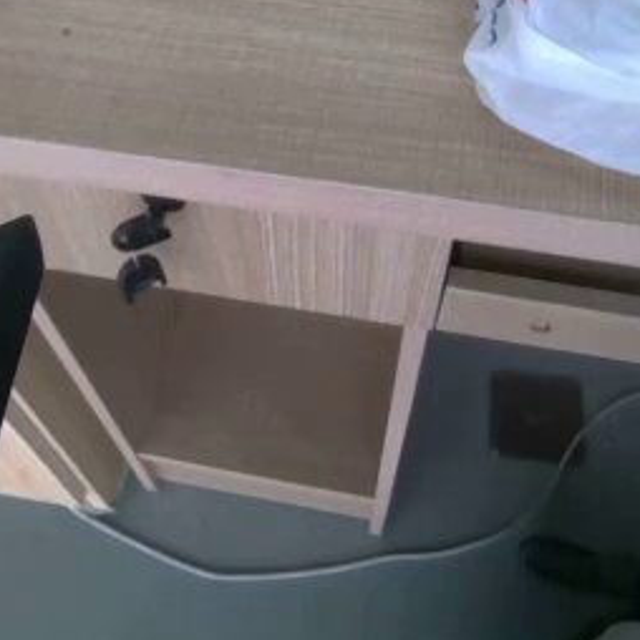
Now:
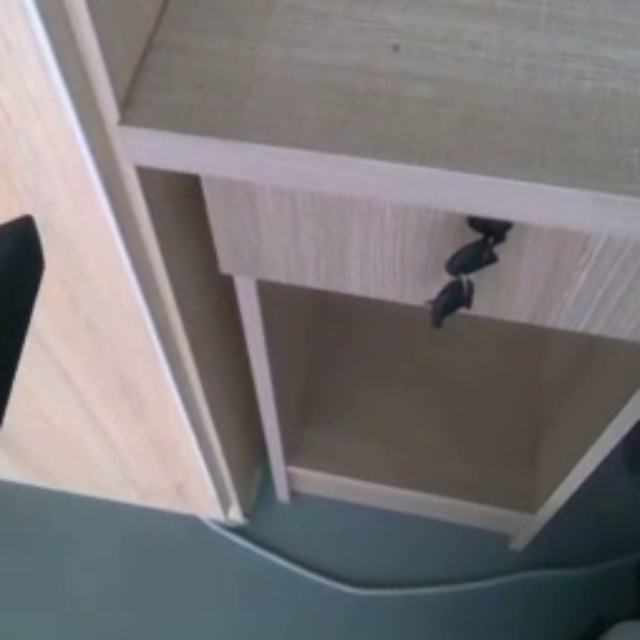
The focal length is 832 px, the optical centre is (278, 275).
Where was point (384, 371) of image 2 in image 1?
[239, 360]
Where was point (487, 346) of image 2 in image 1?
[342, 334]
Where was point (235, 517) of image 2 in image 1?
[98, 506]
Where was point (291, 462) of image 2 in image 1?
[142, 450]
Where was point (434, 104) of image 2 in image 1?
[88, 84]
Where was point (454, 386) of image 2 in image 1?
[307, 374]
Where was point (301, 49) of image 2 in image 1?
out of view
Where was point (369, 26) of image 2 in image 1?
[47, 12]
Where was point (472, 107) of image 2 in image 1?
[122, 86]
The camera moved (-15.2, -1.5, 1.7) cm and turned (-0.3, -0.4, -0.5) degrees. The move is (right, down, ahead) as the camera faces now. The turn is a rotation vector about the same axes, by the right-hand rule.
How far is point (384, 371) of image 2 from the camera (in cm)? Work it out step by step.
Match in image 1: (239, 360)
Lens distortion: small
Corrected for the turn = (239, 360) rotated by (0.3, 0.4, 0.5) degrees = (244, 355)
Parallax in x = 244 - 384 = -140 px
Pixels from centre = 244 - 278 = -34 px
Depth = (focal length * move right - pixels from centre * move ahead) / parallax = (832 * (-15.2) - (-34) * 1.7) / (-140) = (-12646.4 - (-57.8)) / (-140) = -12588.6 / (-140) = 89.9 cm
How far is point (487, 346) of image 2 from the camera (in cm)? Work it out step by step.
Match in image 1: (342, 334)
Lens distortion: small
Corrected for the turn = (342, 334) rotated by (0.3, 0.4, 0.5) degrees = (347, 330)
Parallax in x = 347 - 487 = -140 px
Pixels from centre = 347 - 278 = 69 px
Depth = (focal length * move right - pixels from centre * move ahead) / parallax = (832 * (-15.2) - 69 * 1.7) / (-140) = (-12646.4 - 117.3) / (-140) = -12763.7 / (-140) = 91.2 cm
